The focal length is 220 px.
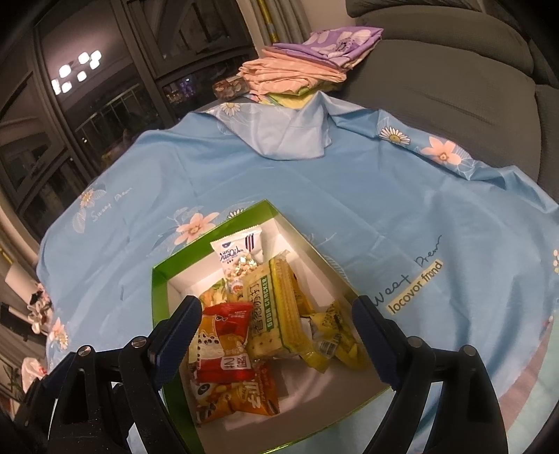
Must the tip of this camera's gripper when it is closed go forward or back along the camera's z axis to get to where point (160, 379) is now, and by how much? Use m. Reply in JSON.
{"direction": "back", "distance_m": 0.071}

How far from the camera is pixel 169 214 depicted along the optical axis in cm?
50.4

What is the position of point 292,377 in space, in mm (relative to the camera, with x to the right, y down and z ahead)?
(15, 140, 186)

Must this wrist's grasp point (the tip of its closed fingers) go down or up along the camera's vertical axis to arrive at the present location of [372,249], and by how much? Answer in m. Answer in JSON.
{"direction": "up", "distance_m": 0.023}

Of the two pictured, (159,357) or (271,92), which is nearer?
(159,357)

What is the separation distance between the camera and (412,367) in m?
0.05

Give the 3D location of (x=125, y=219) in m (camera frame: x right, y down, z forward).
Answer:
(-0.443, -0.057, 0.514)

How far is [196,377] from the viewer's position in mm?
167

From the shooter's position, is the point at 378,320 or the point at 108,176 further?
the point at 108,176

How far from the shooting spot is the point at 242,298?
23.6 cm

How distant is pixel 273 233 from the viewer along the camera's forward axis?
1.084 feet

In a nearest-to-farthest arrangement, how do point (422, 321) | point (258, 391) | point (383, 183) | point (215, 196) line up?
point (258, 391), point (422, 321), point (383, 183), point (215, 196)

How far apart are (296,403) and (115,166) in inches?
29.06

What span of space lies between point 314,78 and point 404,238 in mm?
497

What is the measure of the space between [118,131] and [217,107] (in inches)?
34.80

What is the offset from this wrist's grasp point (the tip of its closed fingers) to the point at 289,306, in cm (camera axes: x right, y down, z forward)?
(0.9, 2.3, 5.6)

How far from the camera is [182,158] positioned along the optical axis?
0.55m

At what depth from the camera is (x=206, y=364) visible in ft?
0.56

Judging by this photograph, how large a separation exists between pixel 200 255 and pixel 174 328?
8.99 inches

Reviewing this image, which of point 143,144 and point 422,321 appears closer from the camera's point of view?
point 422,321

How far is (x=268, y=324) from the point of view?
0.18 m

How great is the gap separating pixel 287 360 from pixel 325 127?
20.89 inches

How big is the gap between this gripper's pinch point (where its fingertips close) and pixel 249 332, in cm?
8.5

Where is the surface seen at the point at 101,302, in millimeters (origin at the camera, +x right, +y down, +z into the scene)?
(-415, 149, 366)

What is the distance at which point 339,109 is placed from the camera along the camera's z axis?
1.529 feet

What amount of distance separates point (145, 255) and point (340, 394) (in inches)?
18.06

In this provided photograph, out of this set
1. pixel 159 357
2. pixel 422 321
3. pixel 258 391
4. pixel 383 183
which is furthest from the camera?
pixel 383 183
